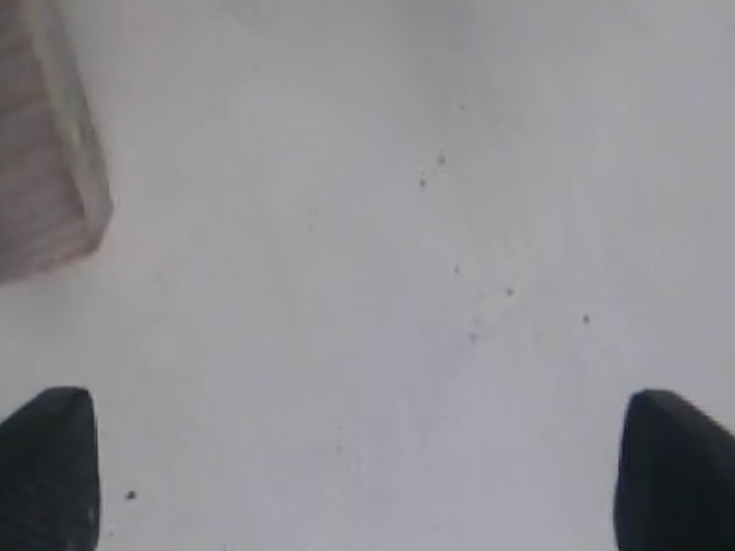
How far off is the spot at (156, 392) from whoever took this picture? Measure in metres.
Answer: 0.147 metres
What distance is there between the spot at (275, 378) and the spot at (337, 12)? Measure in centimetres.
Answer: 5.9 centimetres
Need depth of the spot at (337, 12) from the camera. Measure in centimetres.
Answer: 13.9 centimetres
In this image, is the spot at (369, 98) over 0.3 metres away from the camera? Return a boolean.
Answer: false
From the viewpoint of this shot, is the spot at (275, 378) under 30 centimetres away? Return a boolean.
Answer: true
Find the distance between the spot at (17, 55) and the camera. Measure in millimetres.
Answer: 100 millimetres
